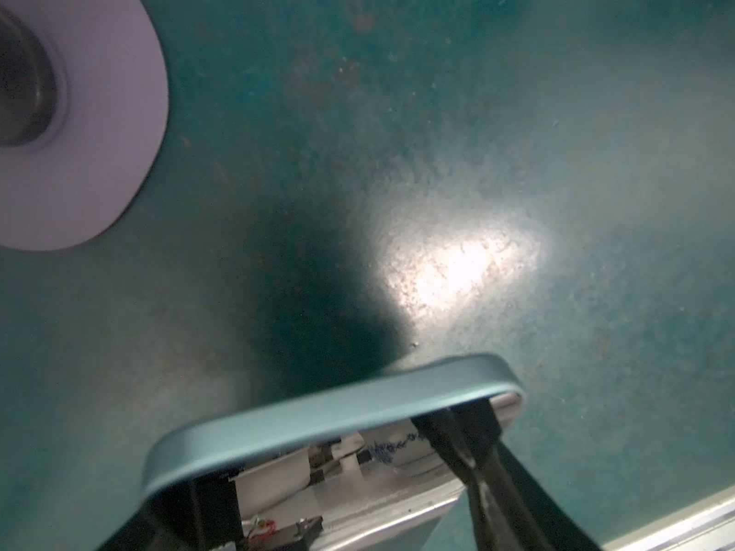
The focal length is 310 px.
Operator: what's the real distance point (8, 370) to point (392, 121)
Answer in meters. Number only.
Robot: 0.152
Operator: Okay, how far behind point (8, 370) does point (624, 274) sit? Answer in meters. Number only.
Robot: 0.037
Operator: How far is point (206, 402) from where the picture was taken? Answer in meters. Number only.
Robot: 0.115
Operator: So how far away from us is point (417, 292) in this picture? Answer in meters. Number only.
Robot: 0.118
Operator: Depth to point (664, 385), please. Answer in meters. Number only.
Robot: 0.159
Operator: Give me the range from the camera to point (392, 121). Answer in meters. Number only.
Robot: 0.098
